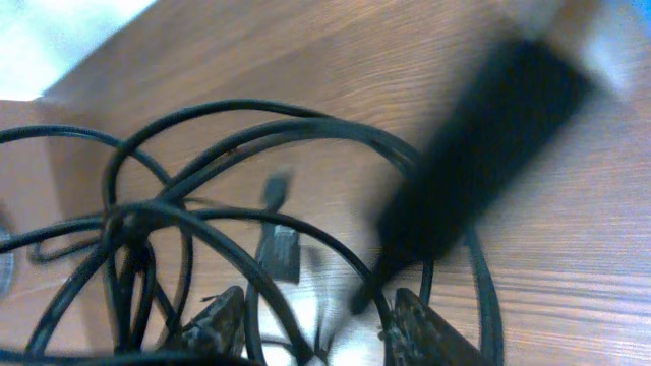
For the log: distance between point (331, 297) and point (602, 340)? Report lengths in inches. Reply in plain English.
I'd say 9.1 in.
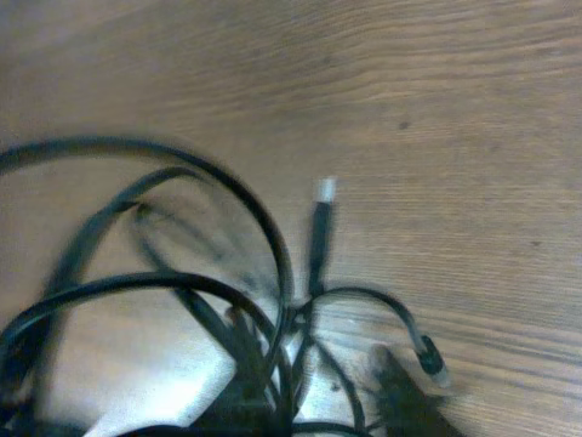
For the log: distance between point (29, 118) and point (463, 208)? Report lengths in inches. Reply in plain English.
I'd say 18.8 in.
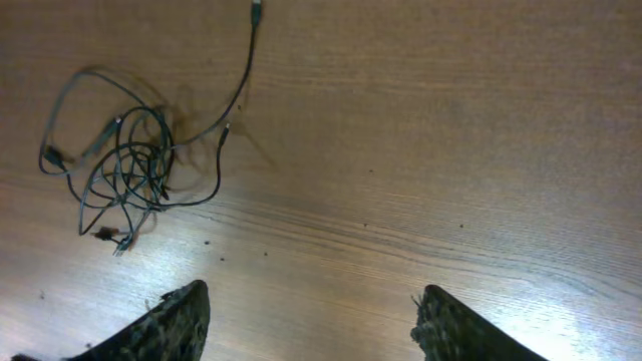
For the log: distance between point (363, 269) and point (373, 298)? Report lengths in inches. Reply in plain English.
I'd say 1.4 in.
